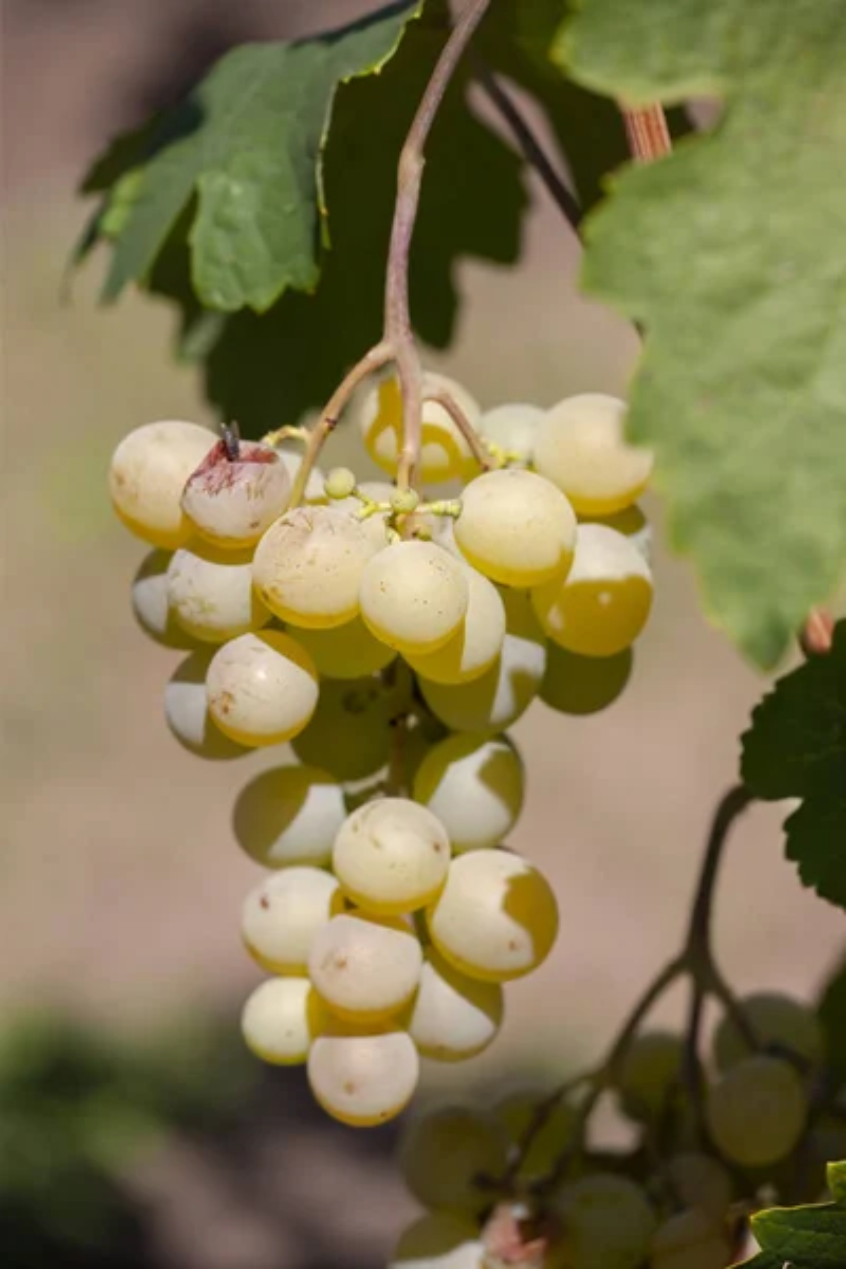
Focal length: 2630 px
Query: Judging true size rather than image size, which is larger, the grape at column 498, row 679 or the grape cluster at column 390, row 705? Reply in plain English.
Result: Of the grape at column 498, row 679 and the grape cluster at column 390, row 705, the object with the longer maximum extent is the grape cluster.
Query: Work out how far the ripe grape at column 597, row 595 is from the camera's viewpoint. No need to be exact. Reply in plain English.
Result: Measured from the camera, the ripe grape at column 597, row 595 is 31 centimeters away.
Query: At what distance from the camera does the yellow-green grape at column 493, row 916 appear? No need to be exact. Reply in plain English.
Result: Relative to the camera, the yellow-green grape at column 493, row 916 sits at a depth of 32 centimeters.
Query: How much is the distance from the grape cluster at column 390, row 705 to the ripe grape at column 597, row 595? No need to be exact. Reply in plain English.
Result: Taking depth into account, the grape cluster at column 390, row 705 and the ripe grape at column 597, row 595 are 3 centimeters apart.
